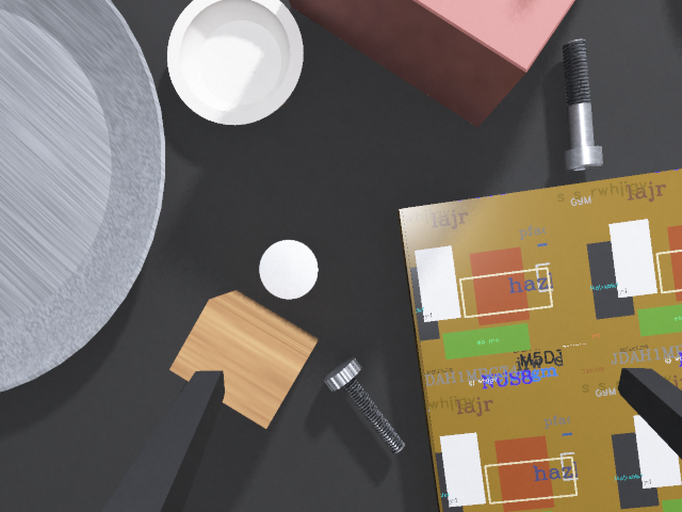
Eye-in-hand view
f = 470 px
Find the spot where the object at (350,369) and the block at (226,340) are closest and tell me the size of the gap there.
approx. 0.9 centimeters
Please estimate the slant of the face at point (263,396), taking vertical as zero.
approx. 90 degrees
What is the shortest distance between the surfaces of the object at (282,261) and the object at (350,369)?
approx. 3.0 centimeters
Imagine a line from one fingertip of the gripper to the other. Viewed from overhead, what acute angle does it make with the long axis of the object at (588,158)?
approx. 85 degrees
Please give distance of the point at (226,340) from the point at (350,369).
approx. 4.6 centimeters
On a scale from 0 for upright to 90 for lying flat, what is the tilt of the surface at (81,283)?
approx. 69 degrees
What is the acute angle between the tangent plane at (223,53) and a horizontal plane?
approx. 0 degrees
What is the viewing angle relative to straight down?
approx. 4 degrees
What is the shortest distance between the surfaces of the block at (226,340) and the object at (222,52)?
approx. 6.2 centimeters
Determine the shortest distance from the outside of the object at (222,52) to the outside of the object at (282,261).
approx. 4.5 centimeters
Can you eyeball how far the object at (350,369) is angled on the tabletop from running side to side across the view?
approx. 53 degrees
